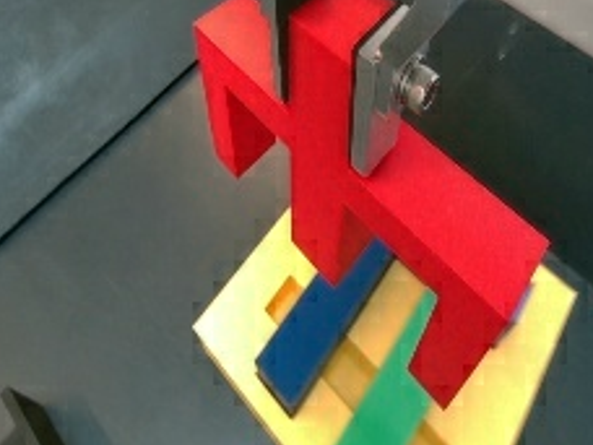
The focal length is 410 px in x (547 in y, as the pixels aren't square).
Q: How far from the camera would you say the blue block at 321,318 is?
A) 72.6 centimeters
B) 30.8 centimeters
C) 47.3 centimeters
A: B) 30.8 centimeters
